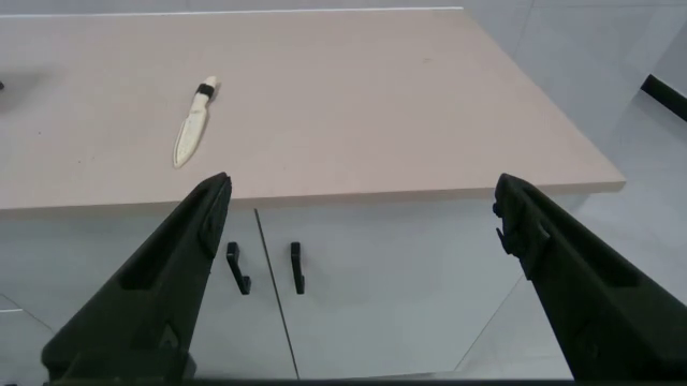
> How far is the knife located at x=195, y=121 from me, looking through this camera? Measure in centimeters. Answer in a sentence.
The distance between the lens and the knife located at x=195, y=121 is 46.3 centimetres.
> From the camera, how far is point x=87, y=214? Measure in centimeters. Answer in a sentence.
The z-distance from the camera to point x=87, y=214 is 36.9 centimetres.
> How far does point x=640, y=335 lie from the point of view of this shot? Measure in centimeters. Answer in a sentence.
Point x=640, y=335 is at a depth of 6.3 centimetres.
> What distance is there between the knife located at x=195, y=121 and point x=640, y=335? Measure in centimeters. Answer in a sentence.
As the crow flies, the knife located at x=195, y=121 to point x=640, y=335 is 48.4 centimetres.
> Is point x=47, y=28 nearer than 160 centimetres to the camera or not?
Yep.
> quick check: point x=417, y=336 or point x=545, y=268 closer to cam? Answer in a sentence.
Looking at point x=417, y=336 and point x=545, y=268, the camera sits closer to point x=545, y=268.
